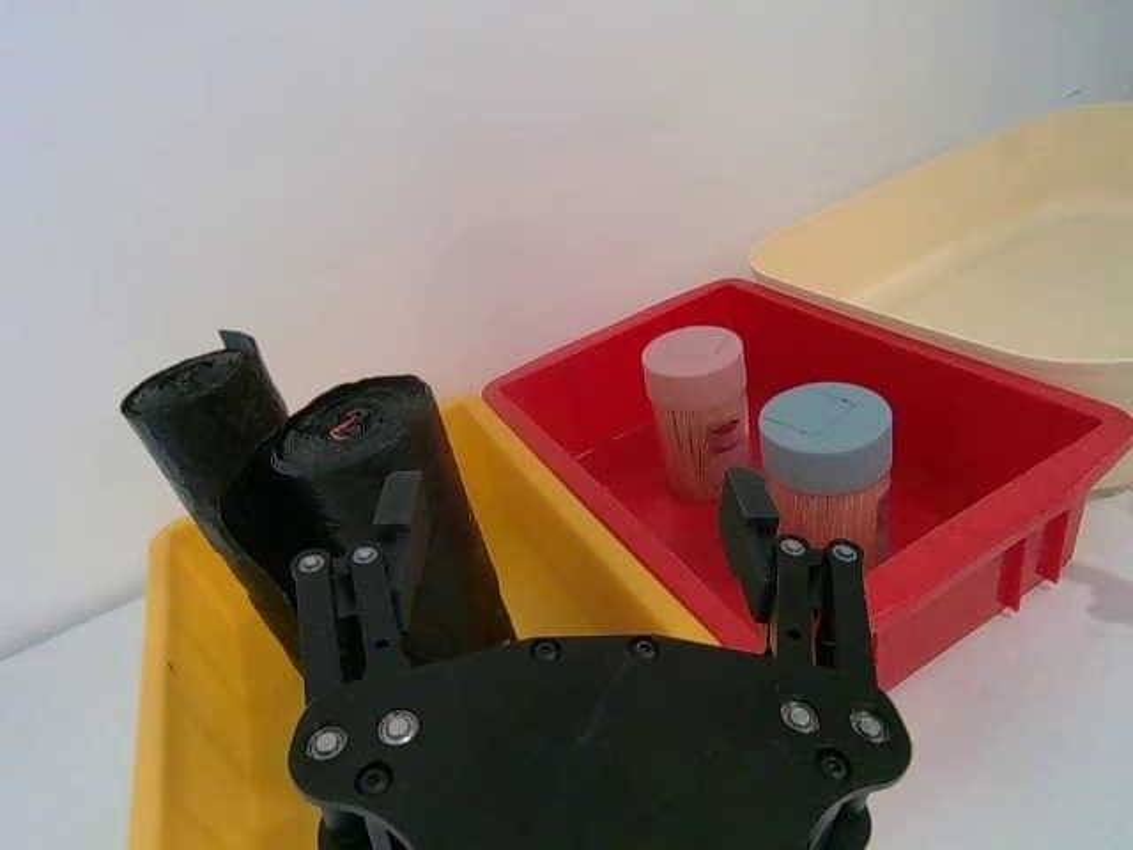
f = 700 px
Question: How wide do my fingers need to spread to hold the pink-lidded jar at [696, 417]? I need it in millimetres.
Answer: roughly 45 mm

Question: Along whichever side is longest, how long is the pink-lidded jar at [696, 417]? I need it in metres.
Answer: I'd guess 0.089 m.

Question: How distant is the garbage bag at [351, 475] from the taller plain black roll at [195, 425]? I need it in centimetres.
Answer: Somewhere around 9.6 cm.

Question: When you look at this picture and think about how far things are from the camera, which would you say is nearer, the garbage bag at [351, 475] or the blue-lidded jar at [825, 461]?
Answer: It looks like the garbage bag is nearer.

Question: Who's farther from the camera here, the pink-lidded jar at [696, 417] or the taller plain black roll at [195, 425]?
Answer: It's the pink-lidded jar.

